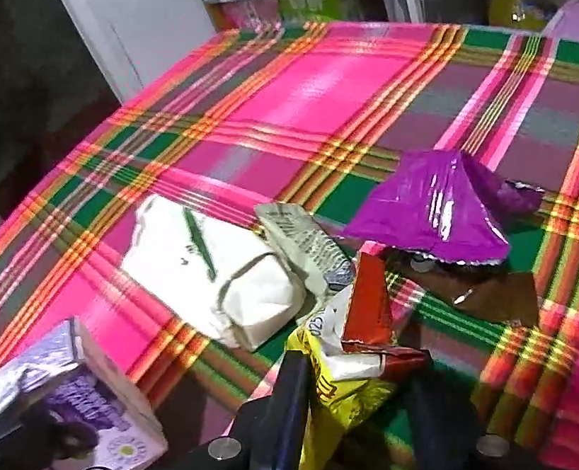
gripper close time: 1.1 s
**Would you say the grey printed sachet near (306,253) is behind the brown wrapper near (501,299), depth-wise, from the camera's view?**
Yes

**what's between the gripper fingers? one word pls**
Wrapper

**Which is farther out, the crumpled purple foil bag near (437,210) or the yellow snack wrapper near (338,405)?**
The crumpled purple foil bag

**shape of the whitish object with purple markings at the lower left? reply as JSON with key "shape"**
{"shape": "box-like"}

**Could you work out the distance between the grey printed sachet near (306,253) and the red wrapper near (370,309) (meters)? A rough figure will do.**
Approx. 0.07 metres

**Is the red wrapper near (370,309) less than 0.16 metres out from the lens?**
Yes

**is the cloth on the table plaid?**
Yes, the cloth has a plaid pattern.

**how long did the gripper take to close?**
1.1 s

